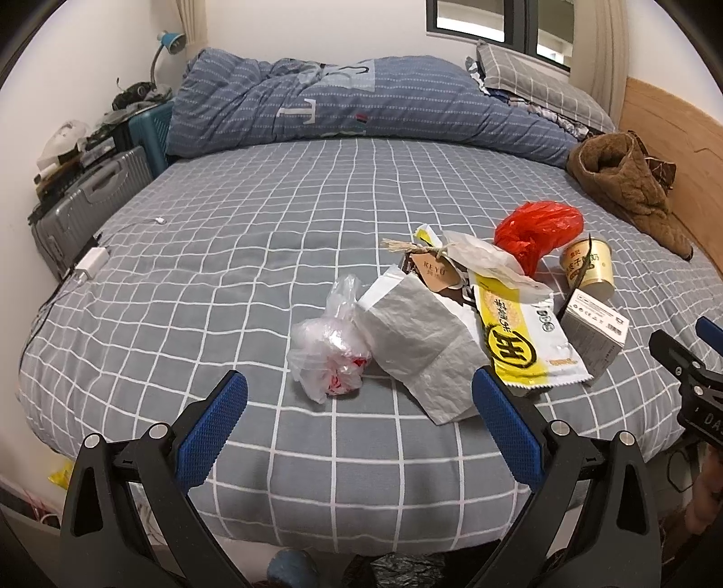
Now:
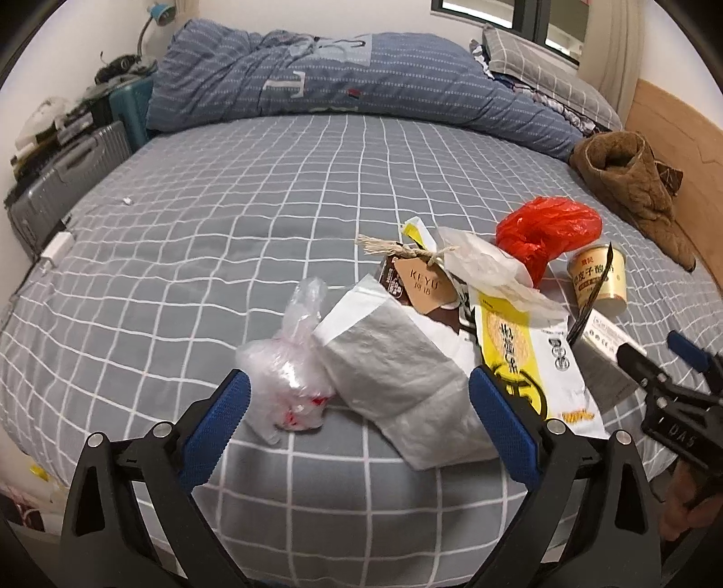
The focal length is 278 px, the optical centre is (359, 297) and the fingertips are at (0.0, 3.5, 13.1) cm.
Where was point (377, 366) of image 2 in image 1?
[404, 323]
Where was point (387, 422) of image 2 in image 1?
[412, 379]
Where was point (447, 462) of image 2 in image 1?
[463, 414]
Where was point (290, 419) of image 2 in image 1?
[335, 382]
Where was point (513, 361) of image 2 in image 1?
[506, 324]
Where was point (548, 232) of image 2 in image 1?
[536, 231]
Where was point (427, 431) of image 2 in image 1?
[445, 381]
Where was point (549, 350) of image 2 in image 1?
[537, 318]
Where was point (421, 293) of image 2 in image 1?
[433, 278]
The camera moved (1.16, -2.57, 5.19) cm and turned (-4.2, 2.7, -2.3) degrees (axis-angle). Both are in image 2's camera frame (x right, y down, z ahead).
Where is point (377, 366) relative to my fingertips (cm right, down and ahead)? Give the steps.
Same point in image 1: (404, 323)
Lens distortion: small
Corrected for the turn = (404, 323) rotated by (4.2, -2.7, 2.3) degrees = (390, 304)
Shift in y = 304 - 366 = -62 px
Pixels from centre = 304 - 297 = 7 px
Depth = (focal length * move down - pixels from centre * move ahead) / shift = (278 * (-2.57) - 7 * 5.19) / (-62) = (-714.46 - 36.33) / (-62) = -750.79 / (-62) = 12.1 cm
Right of the camera = (x - centre x) * depth / focal length = (377 - 359) * 12.1 / 278 = 0.8 cm
Down from the camera = (y - centre y) * depth / focal length = (366 - 297) * 12.1 / 278 = 3.0 cm
Offset = (right, down, depth) - fingertips = (0.8, 3.0, 12.1) - (0.0, 3.5, 13.1) = (0.8, -0.5, -1.0) cm
Between the fingers? yes
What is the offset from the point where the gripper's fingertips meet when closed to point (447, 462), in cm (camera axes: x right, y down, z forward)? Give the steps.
Same point in image 1: (463, 414)
Lens distortion: too large to triangulate
Depth ≈ 14.5 cm
Right of the camera ≈ 5.5 cm
Down from the camera ≈ 10.3 cm
Offset = (right, down, depth) - fingertips = (5.5, 10.3, 14.5) - (0.0, 3.5, 13.1) = (5.5, 6.8, 1.4) cm
Between the fingers? no
